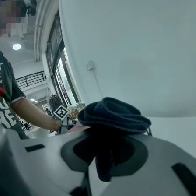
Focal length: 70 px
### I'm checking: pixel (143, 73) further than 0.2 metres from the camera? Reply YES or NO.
YES.

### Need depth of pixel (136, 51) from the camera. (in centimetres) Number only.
30.4

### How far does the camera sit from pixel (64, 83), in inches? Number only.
82.9

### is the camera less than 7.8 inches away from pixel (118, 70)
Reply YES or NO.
NO.

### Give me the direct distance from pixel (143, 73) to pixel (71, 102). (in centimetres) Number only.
232.9

